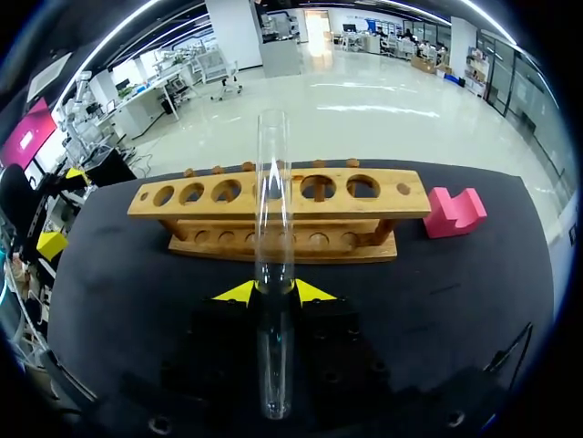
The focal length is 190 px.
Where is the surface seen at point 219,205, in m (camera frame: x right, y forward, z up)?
(-0.038, 0.120, 0.004)

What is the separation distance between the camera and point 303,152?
5.086 ft

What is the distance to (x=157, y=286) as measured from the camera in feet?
0.585

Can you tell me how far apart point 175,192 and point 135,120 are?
374.7 cm

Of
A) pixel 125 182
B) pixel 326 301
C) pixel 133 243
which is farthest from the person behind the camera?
pixel 125 182

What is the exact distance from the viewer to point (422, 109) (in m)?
1.876

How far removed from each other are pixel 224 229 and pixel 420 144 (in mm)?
2066

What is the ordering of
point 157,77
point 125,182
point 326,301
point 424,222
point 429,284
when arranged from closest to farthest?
1. point 326,301
2. point 429,284
3. point 424,222
4. point 125,182
5. point 157,77

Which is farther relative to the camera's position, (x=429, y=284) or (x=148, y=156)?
(x=148, y=156)

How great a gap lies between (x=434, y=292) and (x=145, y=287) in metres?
0.317

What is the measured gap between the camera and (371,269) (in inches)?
6.27

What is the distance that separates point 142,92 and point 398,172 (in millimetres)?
3692

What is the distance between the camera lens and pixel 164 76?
2.899m

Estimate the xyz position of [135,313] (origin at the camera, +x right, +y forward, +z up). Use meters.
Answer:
(-0.175, 0.159, -0.123)

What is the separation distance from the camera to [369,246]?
162 mm

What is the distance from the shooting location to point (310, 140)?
1641 mm

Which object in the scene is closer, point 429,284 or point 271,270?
point 271,270

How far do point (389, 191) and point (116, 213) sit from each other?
417 mm

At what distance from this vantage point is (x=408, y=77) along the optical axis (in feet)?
8.679

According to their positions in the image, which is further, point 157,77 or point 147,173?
point 157,77

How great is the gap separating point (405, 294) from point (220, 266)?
0.183m

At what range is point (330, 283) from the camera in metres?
0.160

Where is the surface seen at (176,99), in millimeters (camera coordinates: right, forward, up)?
(-2095, 2988, 2283)
